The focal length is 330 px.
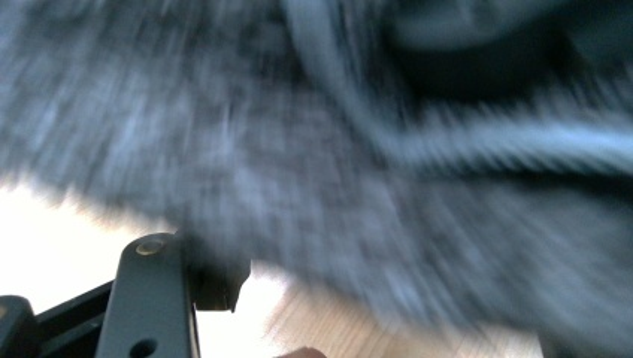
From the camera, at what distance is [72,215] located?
19.4 cm

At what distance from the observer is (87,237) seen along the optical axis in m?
0.183

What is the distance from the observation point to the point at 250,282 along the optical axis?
0.512 ft

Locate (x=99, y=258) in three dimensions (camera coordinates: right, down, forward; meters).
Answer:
(-0.118, 0.043, 0.174)

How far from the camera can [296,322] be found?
0.468ft

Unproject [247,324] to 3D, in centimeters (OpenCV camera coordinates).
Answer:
(-3.1, 6.6, 14.5)

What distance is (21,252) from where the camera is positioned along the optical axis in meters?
0.183

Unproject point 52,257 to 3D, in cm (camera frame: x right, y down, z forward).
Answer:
(-14.6, 4.4, 17.9)

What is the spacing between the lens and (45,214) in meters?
0.197

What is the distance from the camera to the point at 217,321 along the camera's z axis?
14.7cm

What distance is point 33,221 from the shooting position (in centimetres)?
19.5

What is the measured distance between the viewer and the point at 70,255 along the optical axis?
178 millimetres

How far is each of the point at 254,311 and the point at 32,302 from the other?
0.390 feet
